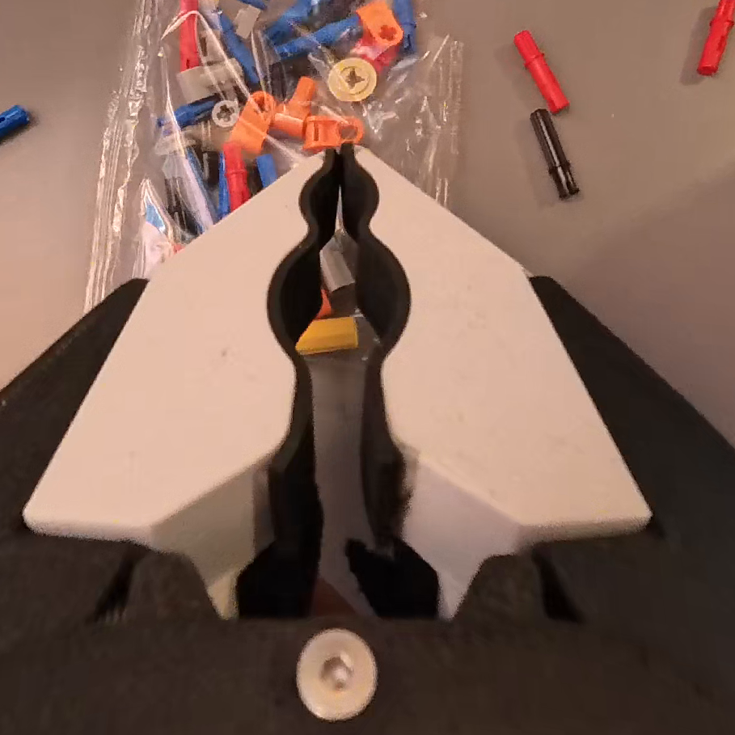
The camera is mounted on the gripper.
Q1. camera to point [105, 159] distance pls
(Unit: cm) Answer in a sentence.
A1. The distance from the camera to point [105, 159] is 15.7 cm.

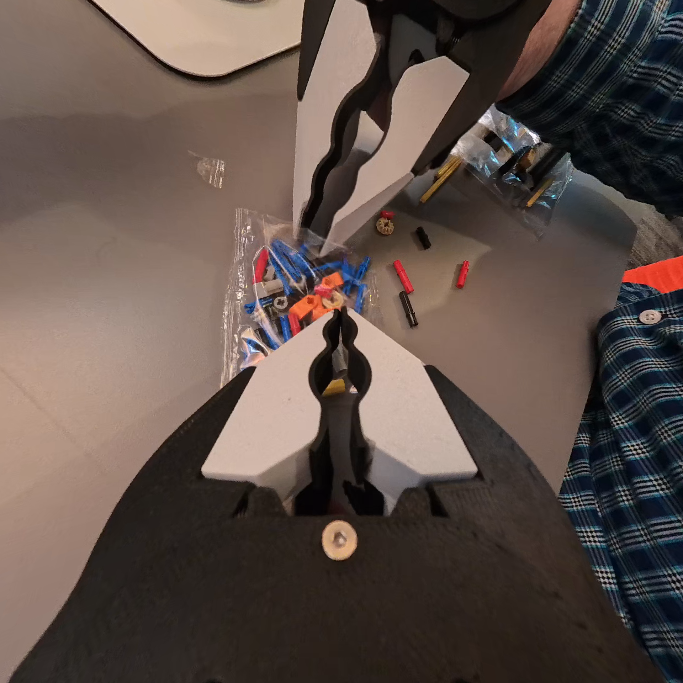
Q2. camera to the white board @ [207, 37] distance pls
(Unit: cm) Answer in a sentence.
A2. The distance from the camera to the white board @ [207, 37] is 19.9 cm.

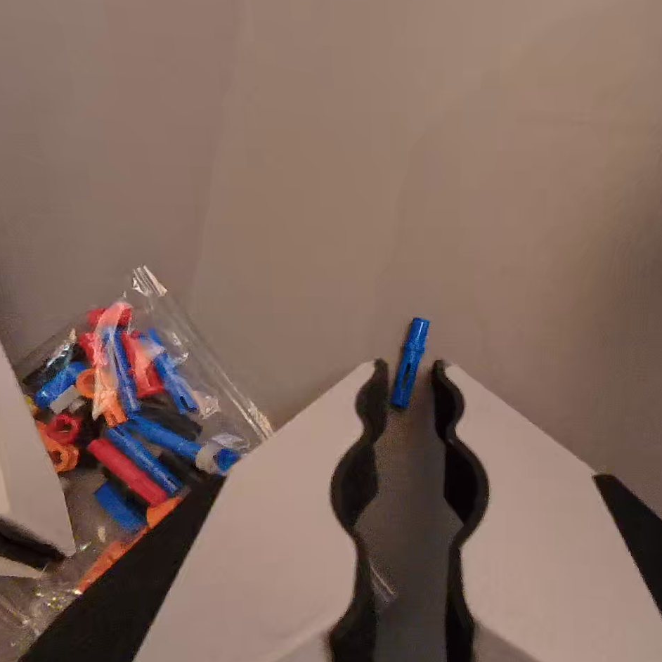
Q3. camera to the blue pin @ [410, 361] distance pls
(Unit: cm) Answer in a sentence.
A3. The distance from the camera to the blue pin @ [410, 361] is 15.0 cm.

